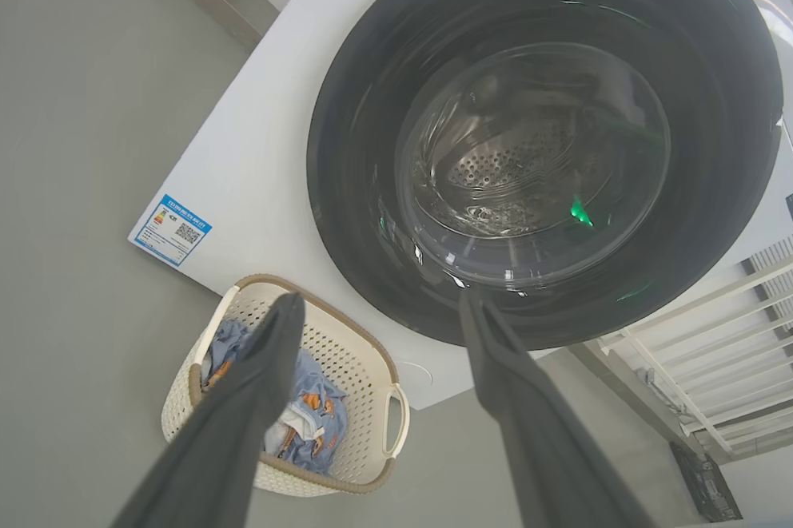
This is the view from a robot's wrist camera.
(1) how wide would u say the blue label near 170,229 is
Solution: I'd put it at 6.6 centimeters.
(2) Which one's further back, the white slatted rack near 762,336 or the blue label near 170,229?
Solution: the white slatted rack
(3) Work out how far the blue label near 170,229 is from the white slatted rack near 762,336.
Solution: Just about 209.9 centimeters.
